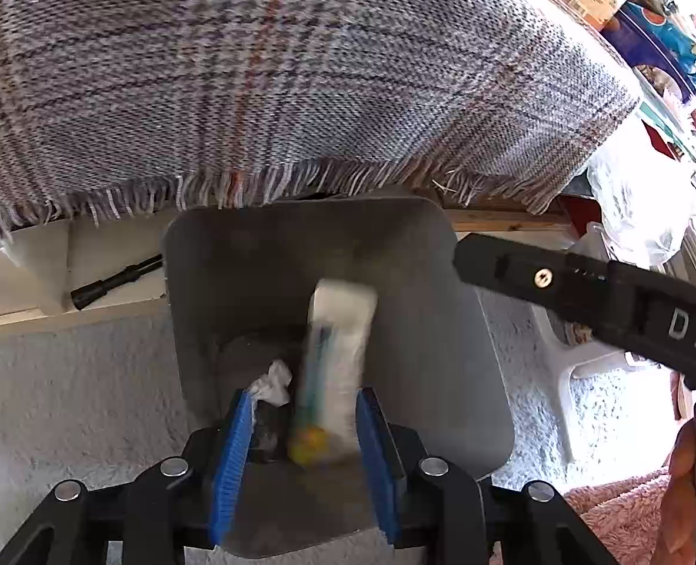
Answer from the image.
Query: Need depth of the spot at pixel (156, 301) from the camera.
Result: As far as I can tell, the spot at pixel (156, 301) is 347 millimeters from the camera.
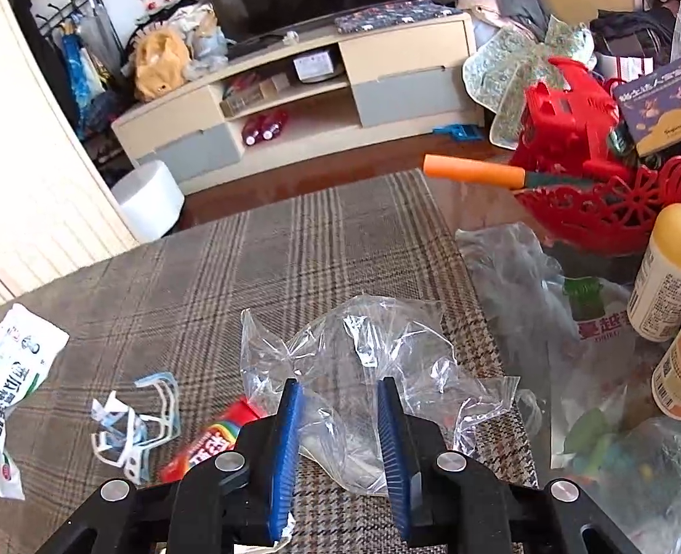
Query: Need depth of the spot at pixel (592, 201) from the camera.
Result: As far as I can tell, the spot at pixel (592, 201) is 223 millimeters from the camera.
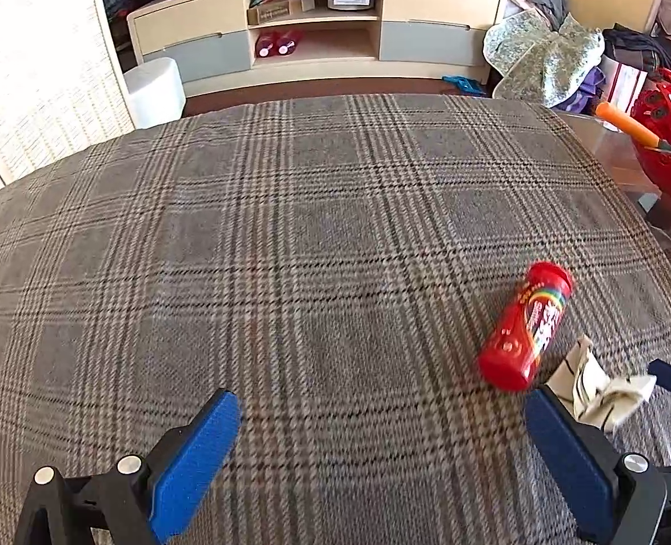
Query: Need depth of the spot at pixel (394, 446) from the camera.
Result: As far as I can tell, the spot at pixel (394, 446) is 175 millimeters from the camera.
